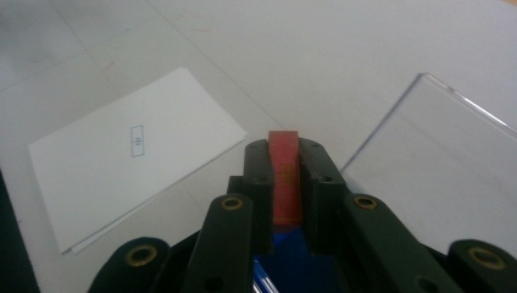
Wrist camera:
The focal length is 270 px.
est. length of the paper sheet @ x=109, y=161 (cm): 15.2
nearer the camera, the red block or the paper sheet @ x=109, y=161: red block
